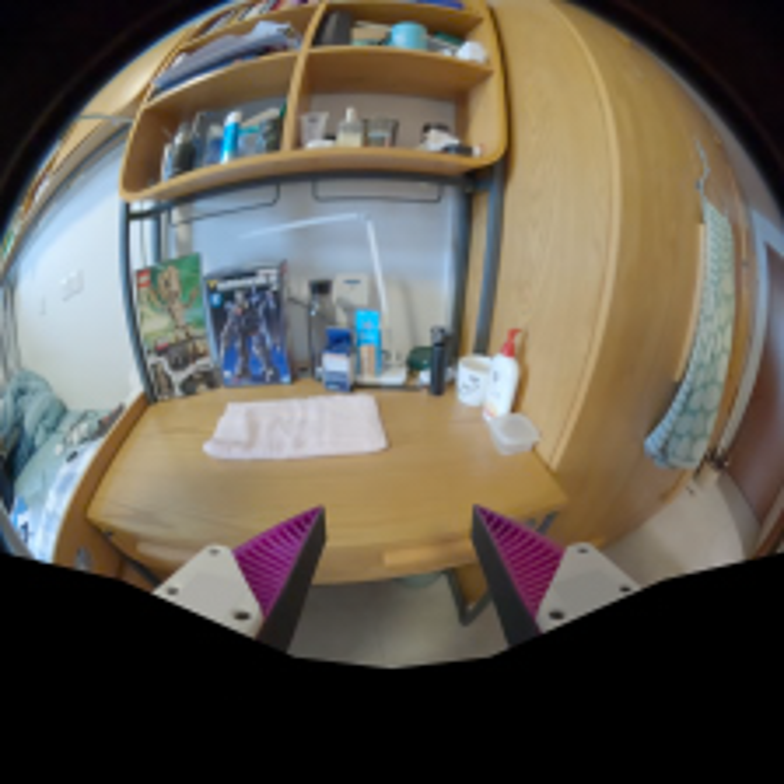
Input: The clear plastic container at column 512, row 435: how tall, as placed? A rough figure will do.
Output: 4 centimetres.
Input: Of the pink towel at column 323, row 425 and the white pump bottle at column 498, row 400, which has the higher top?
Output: The white pump bottle.
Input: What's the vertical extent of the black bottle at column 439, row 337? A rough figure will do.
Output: 16 centimetres.
